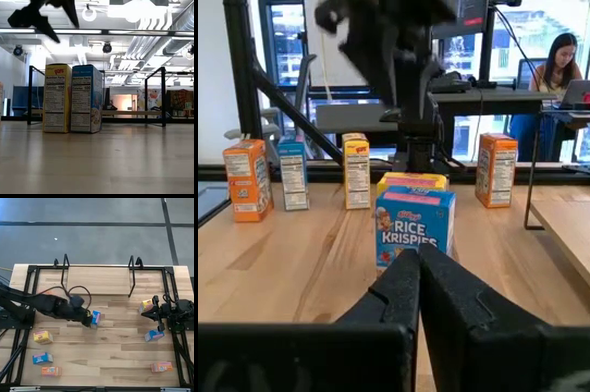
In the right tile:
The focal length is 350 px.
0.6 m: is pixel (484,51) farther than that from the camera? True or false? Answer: True.
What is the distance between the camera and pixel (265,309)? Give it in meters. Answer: 0.377 m.
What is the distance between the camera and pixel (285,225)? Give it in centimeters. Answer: 57.3 cm.
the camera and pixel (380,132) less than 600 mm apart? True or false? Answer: False.
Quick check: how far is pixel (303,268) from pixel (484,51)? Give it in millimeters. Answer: 1375 mm.
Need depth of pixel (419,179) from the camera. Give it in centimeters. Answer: 39.9 cm.
